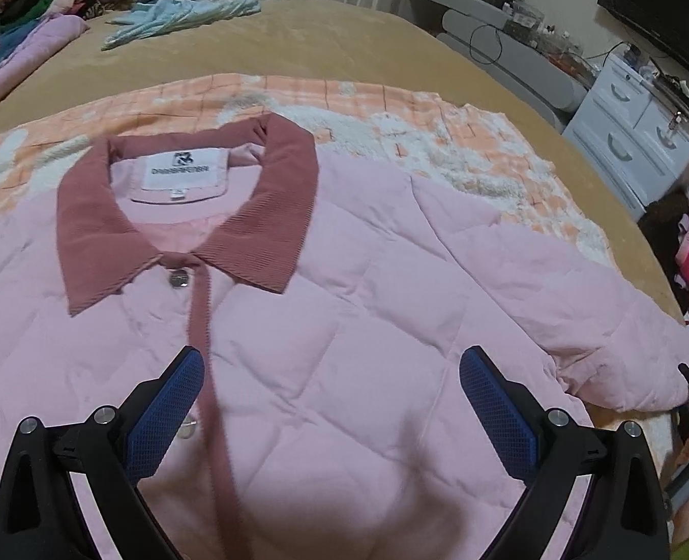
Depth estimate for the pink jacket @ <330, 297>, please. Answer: 20cm
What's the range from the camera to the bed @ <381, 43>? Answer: 64cm
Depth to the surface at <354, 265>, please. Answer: 22cm
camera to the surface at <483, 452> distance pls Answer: 16cm
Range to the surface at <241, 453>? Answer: 14cm
